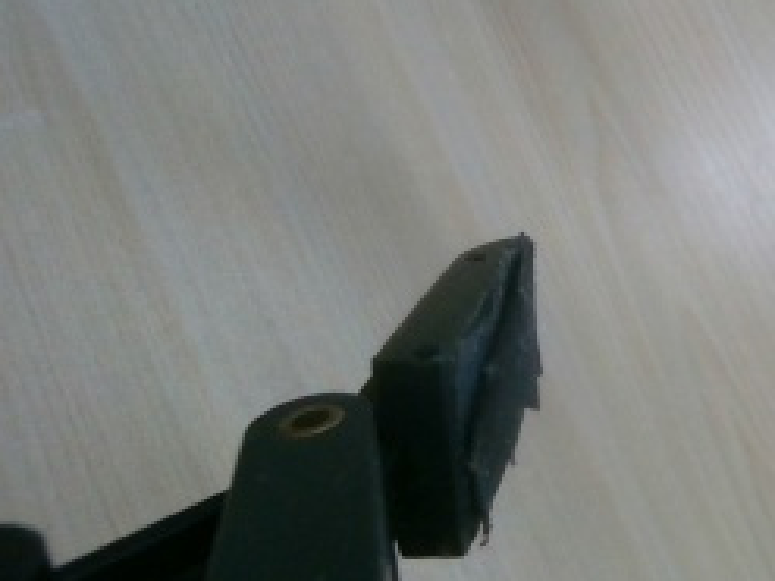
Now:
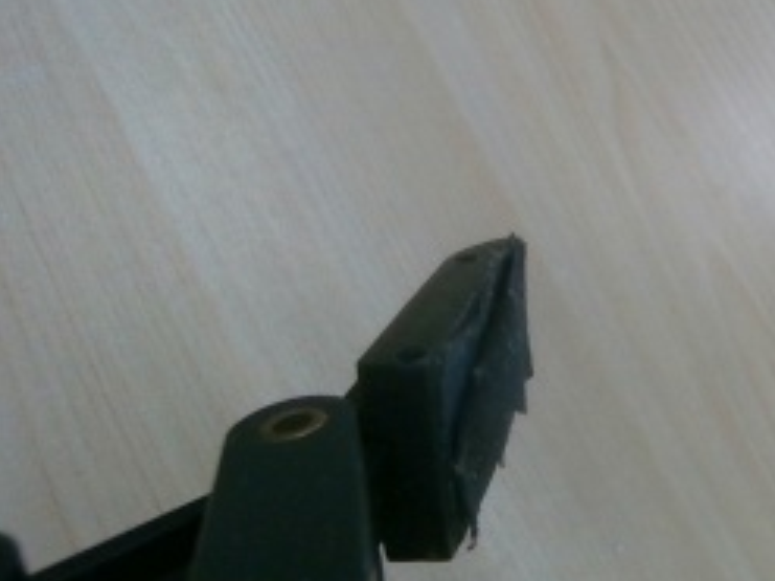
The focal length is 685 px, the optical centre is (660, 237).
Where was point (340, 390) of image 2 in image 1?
hidden
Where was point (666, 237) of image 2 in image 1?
[641, 291]
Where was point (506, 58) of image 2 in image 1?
[496, 110]
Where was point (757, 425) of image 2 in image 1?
[718, 480]
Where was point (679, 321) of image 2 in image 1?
[648, 376]
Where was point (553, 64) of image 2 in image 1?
[541, 118]
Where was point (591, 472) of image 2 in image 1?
[556, 527]
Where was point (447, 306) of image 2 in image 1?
on the gripper
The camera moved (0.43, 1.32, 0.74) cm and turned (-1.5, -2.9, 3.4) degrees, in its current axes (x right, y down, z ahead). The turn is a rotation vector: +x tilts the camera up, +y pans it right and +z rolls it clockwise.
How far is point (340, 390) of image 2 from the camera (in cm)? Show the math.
Same point in image 1: hidden, so can't triangulate
Estimated depth ≈ 15.8 cm
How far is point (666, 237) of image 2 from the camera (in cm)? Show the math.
Same point in image 1: (641, 291)
Lens distortion: small
With the camera's turn undone = (641, 291) rotated by (1.5, 2.9, -3.4) degrees = (678, 273)
Parallax in y = 273 - 237 = 36 px
Pixels from centre = 273 - 237 = 36 px
Depth = (focal length · move down - pixels from centre · move ahead) / parallax = (685 · 1.32 - 36 · 0.74) / 36 = (904.2 - 26.64) / 36 = 877.56 / 36 = 24.4 cm
